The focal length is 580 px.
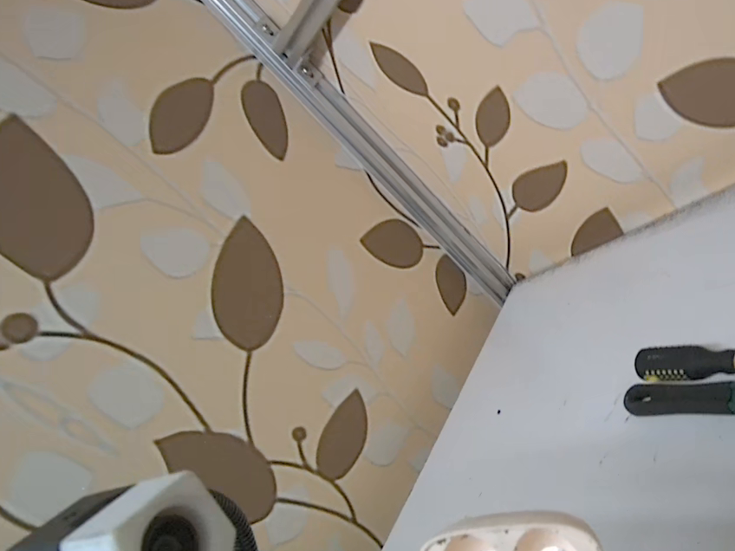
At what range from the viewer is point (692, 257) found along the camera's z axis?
52.5 centimetres

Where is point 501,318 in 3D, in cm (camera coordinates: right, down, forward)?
(19.6, 5.7, 82.0)

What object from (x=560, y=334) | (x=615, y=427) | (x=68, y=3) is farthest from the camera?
(x=68, y=3)

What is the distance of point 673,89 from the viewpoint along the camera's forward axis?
1.843ft

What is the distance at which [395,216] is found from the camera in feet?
2.87

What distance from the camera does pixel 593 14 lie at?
1.867ft

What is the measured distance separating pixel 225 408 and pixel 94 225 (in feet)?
0.71

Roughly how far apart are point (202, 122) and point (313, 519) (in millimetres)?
456

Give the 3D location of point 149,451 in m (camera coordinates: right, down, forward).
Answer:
(-0.214, 0.173, 0.655)

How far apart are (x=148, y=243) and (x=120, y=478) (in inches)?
9.11

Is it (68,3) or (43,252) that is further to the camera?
(68,3)

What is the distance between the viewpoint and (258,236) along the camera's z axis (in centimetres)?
77.1

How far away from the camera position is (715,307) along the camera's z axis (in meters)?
0.45

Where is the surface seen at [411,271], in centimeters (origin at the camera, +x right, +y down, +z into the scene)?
(7.0, -0.4, 86.0)

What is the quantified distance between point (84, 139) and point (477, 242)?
0.48 metres

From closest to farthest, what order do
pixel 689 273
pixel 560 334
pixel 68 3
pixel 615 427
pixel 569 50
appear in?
pixel 615 427
pixel 689 273
pixel 569 50
pixel 560 334
pixel 68 3

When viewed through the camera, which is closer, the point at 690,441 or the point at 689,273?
the point at 690,441

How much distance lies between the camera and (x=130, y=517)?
176 mm

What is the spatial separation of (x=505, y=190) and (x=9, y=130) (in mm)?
529

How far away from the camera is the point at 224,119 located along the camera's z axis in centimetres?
79.3

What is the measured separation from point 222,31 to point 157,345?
0.38m

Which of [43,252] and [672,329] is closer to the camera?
[672,329]

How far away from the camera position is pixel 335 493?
0.72 meters
